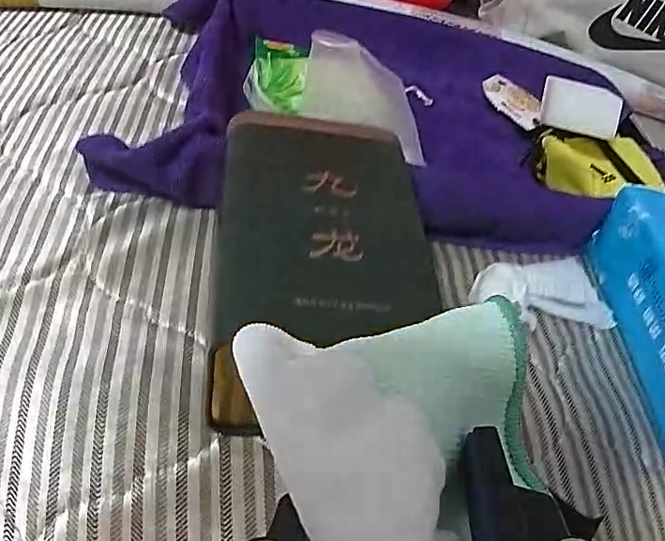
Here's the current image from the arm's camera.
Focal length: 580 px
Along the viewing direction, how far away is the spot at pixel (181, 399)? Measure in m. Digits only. 0.216
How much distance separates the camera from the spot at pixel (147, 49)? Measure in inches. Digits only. 14.9
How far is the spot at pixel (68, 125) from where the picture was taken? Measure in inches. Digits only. 12.1
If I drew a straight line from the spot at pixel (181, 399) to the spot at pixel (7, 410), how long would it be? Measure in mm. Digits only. 72
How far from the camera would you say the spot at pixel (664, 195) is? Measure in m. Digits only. 0.293
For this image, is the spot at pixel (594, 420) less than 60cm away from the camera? yes
